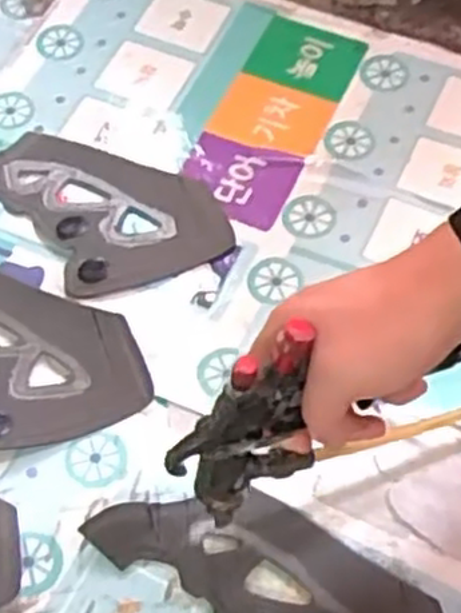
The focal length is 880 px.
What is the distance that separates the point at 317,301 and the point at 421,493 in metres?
0.195

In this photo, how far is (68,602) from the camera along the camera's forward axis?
19.92 inches

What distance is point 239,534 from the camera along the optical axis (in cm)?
53.1

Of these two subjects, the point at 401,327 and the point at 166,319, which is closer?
the point at 401,327

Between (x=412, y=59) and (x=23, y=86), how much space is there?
1.053 feet

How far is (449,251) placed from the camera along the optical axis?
0.398 meters

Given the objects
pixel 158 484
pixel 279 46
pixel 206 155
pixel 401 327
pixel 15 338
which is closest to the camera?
pixel 401 327

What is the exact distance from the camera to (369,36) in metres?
0.790

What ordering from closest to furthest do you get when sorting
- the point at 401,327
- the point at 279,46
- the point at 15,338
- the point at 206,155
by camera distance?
the point at 401,327 → the point at 15,338 → the point at 206,155 → the point at 279,46

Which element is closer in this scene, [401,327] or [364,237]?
[401,327]

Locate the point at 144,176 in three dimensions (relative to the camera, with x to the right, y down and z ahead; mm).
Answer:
(-67, -98, 696)

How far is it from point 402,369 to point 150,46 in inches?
18.81

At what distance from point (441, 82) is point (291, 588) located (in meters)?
0.444

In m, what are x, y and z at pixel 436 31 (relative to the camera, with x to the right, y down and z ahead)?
(0.170, -0.226, 0.786)

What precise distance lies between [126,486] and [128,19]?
438 millimetres

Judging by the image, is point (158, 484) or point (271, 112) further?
point (271, 112)

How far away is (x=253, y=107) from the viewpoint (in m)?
0.737

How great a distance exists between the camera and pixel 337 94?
0.758 metres

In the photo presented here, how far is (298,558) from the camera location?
52.4 cm

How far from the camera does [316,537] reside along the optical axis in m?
0.533

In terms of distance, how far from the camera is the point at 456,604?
51.1cm

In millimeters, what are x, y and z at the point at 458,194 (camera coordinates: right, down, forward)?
(171, -82, 692)

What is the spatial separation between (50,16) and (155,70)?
112 mm
